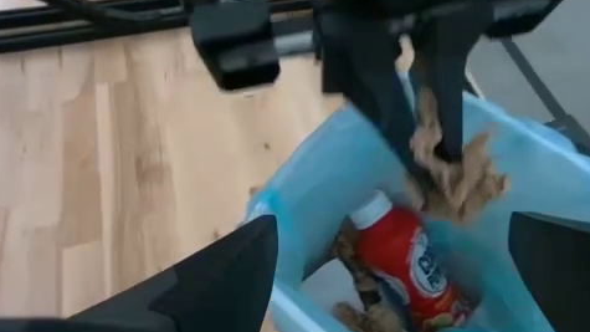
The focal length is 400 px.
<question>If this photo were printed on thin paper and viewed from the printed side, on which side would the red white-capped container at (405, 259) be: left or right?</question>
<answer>Right</answer>
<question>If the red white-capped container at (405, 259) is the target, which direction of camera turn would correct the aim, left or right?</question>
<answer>Right</answer>
